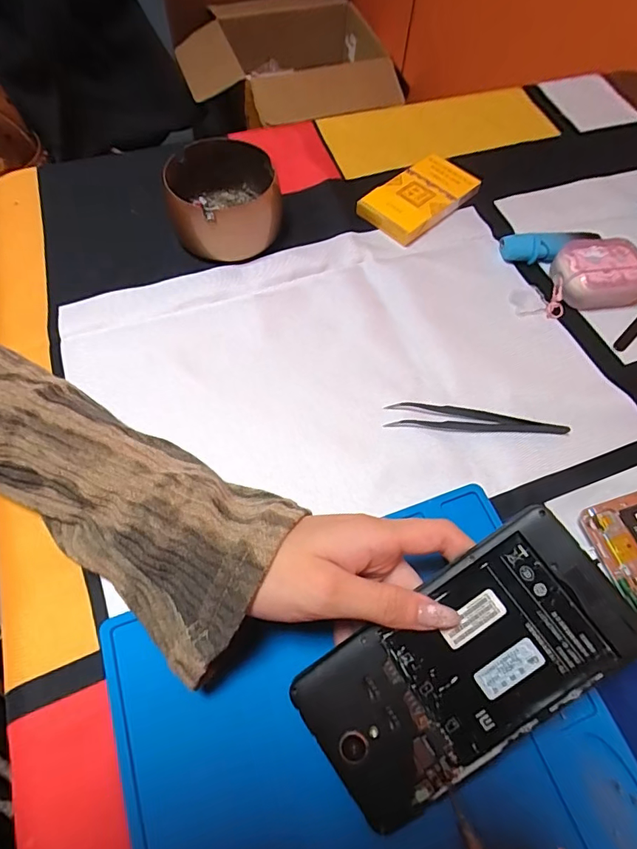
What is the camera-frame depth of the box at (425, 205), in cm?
40.6
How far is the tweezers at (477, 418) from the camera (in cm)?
30.8
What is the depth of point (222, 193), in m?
0.349
